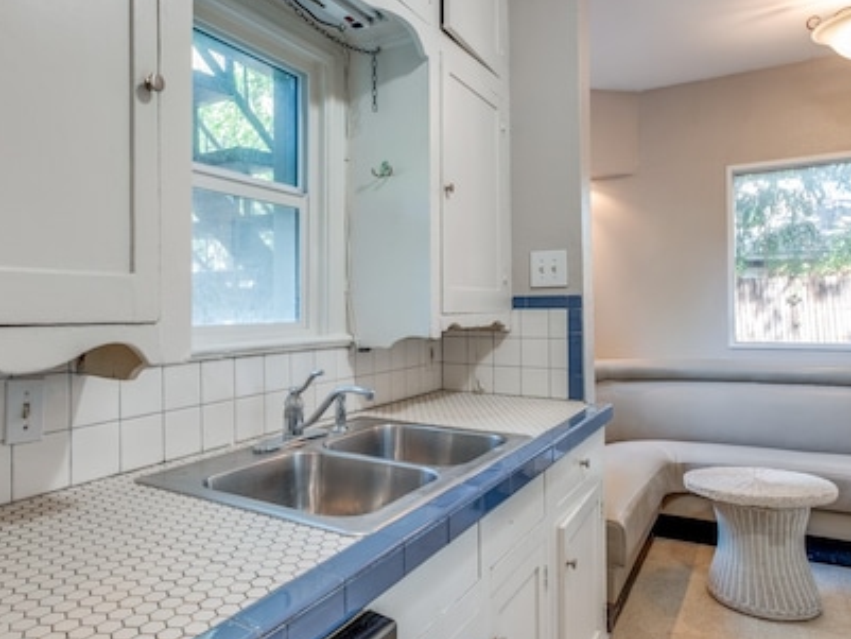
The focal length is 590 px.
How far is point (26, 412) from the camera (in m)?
1.021
